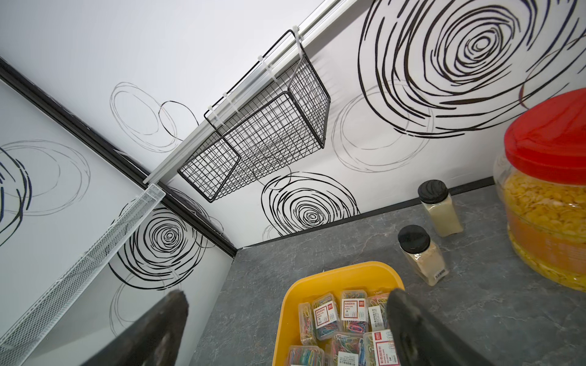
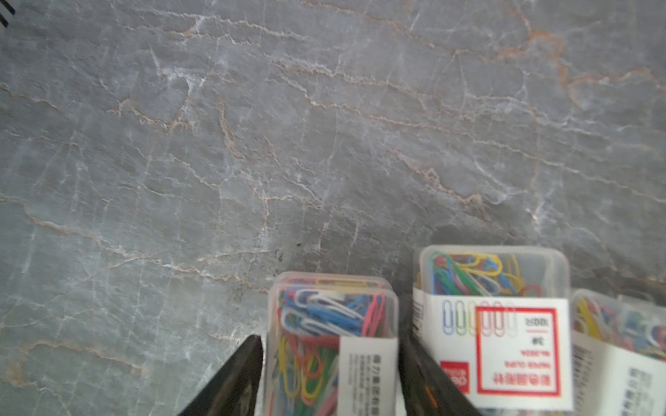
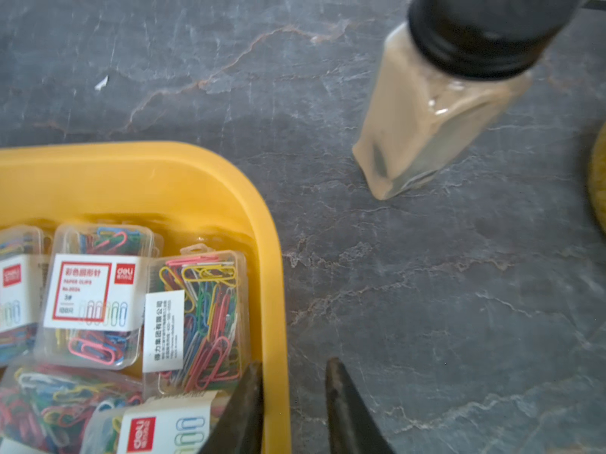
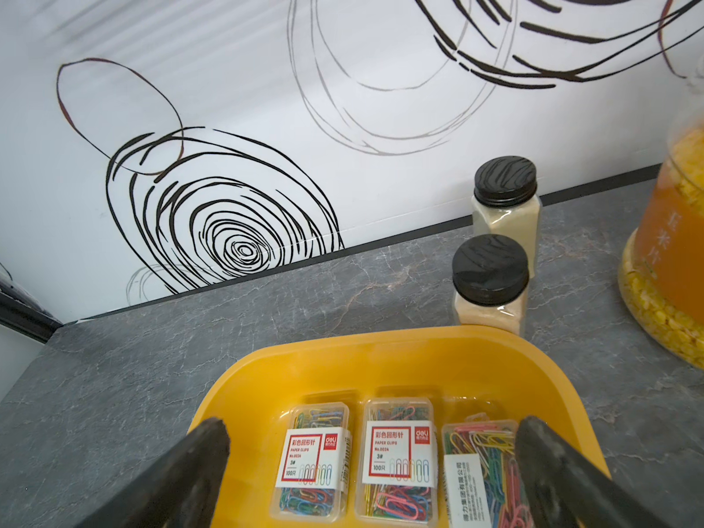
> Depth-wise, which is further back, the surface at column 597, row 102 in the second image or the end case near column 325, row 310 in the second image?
The surface at column 597, row 102 in the second image
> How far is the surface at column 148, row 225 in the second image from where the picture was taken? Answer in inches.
4.7 inches
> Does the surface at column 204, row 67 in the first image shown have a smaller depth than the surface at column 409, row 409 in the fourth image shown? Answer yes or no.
No
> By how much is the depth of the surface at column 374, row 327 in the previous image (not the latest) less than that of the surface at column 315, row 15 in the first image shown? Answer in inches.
6.1 inches
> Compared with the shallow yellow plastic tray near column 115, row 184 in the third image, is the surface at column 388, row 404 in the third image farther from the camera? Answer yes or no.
Yes
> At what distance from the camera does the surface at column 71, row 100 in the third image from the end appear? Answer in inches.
5.0 inches
